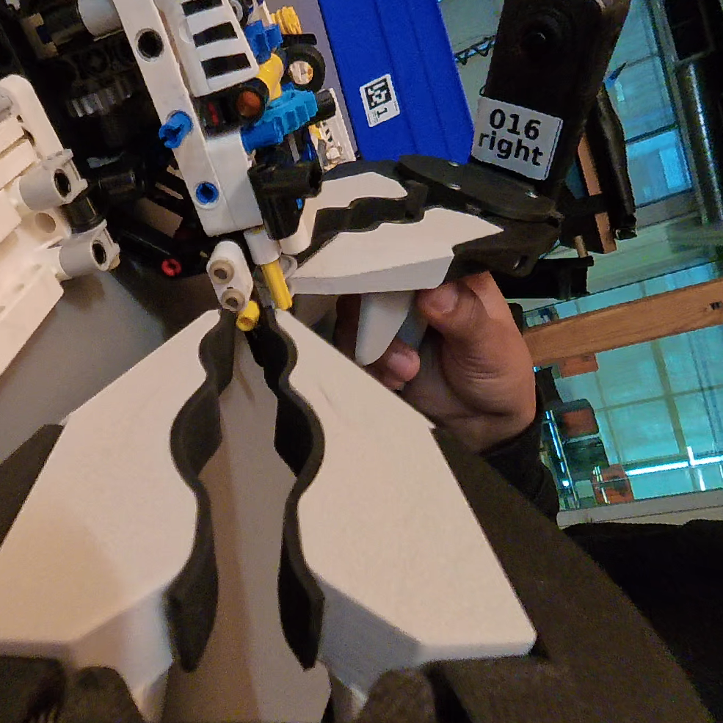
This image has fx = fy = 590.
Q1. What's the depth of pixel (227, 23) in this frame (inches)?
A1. 4.4 in.

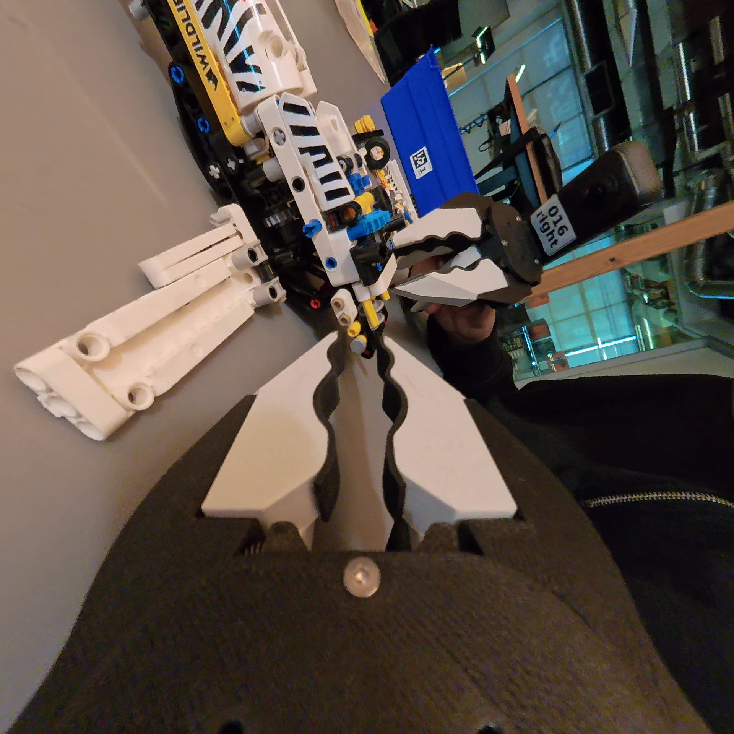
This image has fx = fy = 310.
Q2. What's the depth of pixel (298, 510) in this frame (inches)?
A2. 2.6 in.

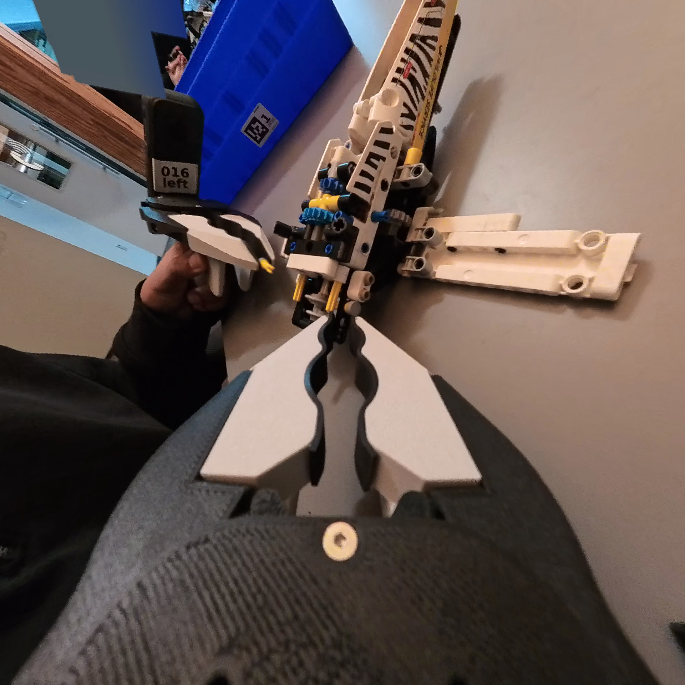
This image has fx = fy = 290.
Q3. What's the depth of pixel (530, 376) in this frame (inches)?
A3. 4.5 in.

